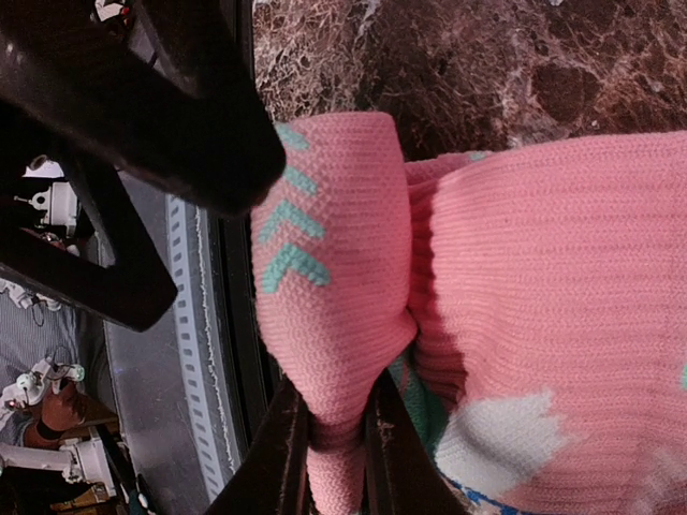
The 3D distance between the point at column 288, row 174 and the point at column 479, row 372 comes to 5.6 cm.
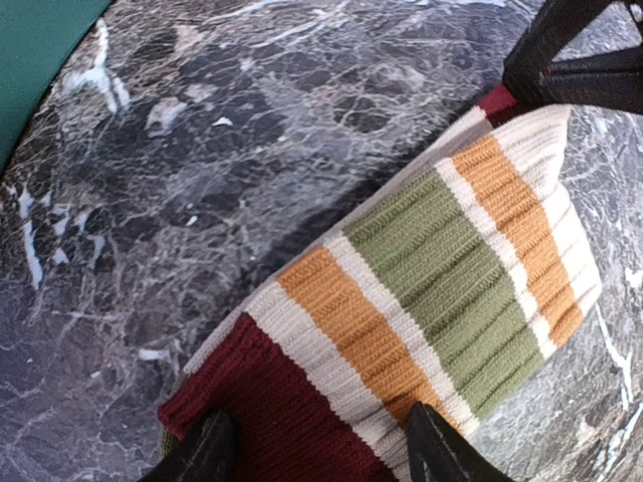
The 3D distance between the point at column 235, row 35 and the point at column 315, row 346 comes to 11.6 cm.
